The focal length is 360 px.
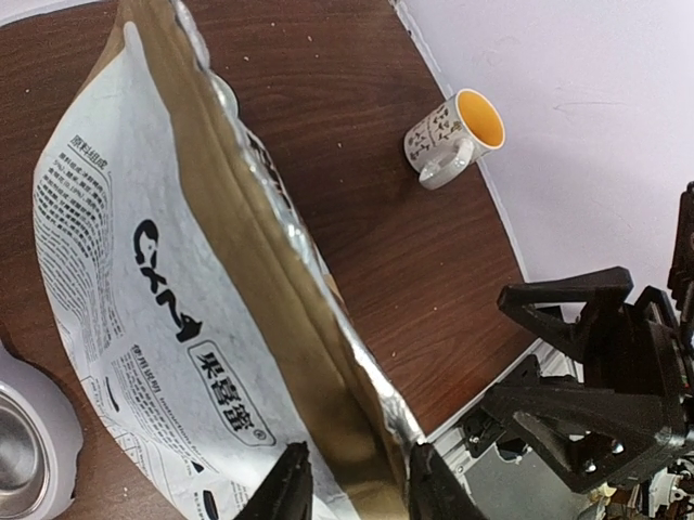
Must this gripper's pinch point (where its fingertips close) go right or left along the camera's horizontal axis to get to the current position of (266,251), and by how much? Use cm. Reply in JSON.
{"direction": "left", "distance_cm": 2.3}

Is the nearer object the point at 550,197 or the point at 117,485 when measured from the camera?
the point at 117,485

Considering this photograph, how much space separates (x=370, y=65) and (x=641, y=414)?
55.7cm

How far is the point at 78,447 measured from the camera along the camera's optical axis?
239 mm

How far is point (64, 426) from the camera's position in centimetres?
22.7

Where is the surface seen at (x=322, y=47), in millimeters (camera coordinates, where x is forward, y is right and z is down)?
(473, -50, -332)

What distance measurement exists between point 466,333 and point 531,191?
276 millimetres

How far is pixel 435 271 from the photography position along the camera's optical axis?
0.489 metres

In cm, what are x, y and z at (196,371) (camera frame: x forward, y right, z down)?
(10.9, -5.2, 3.3)

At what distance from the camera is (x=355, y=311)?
418 mm

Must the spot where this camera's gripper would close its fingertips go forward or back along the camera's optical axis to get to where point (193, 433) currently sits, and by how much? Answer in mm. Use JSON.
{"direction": "forward", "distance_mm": 23}

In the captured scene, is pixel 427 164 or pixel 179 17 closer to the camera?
pixel 179 17

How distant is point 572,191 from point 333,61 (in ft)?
1.387

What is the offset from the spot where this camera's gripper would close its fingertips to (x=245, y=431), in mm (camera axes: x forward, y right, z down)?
(14, -37, -1)

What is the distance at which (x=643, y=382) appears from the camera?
133mm

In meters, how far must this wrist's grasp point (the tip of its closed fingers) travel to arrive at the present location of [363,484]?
0.012

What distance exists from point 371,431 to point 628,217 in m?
0.559

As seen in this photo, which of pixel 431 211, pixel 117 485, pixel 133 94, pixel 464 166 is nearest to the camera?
pixel 133 94

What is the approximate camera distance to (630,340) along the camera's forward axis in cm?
15.8

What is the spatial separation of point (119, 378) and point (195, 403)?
0.050 m

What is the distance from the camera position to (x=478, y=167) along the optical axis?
583 millimetres

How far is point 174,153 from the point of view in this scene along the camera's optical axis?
0.304 ft

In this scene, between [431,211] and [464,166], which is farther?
[431,211]

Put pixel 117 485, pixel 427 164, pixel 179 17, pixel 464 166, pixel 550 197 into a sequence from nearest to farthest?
pixel 179 17
pixel 117 485
pixel 464 166
pixel 427 164
pixel 550 197

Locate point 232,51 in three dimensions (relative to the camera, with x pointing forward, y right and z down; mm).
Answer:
(401, -162, -287)

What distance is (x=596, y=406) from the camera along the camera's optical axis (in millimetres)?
120

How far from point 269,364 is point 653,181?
569mm
